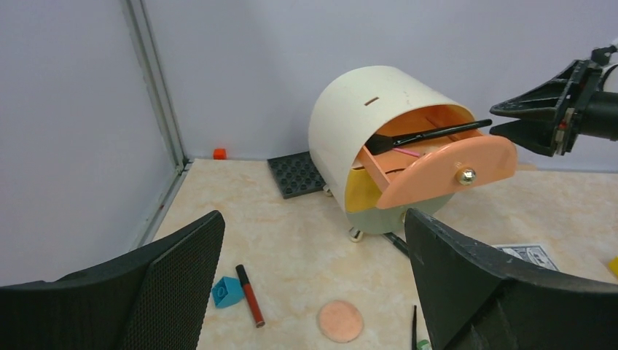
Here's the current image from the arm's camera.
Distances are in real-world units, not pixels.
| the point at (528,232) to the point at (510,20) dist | 39.5 centimetres |
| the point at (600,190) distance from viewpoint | 68.5 centimetres |
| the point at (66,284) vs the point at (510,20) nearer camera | The point at (66,284) |
